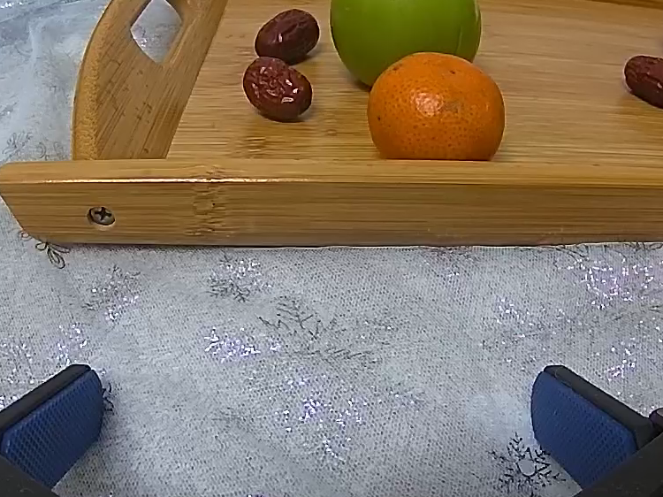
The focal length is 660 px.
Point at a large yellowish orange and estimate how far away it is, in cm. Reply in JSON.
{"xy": [435, 107], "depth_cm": 18.7}
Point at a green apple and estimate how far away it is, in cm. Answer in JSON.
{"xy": [395, 3], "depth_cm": 23.0}
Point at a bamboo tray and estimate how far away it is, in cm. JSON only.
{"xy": [547, 191], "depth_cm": 17.7}
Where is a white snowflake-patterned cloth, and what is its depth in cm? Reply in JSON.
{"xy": [302, 399], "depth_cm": 15.2}
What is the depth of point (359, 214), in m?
0.181
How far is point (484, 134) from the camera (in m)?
0.189
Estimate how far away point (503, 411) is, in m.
0.149
